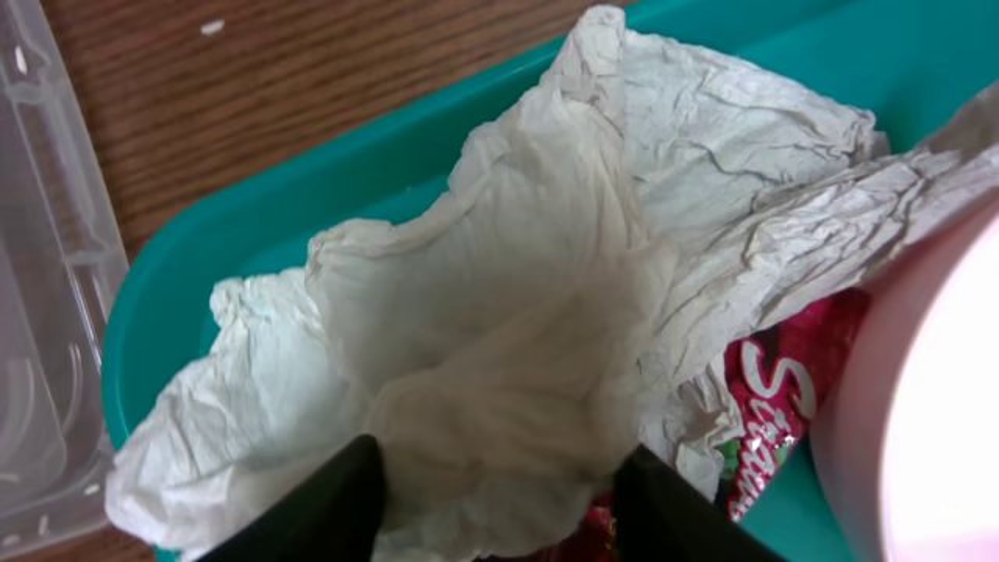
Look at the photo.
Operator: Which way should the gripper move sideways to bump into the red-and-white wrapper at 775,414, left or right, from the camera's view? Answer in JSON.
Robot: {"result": "right"}
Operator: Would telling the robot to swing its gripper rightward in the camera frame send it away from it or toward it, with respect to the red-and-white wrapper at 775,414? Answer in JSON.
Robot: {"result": "toward it"}
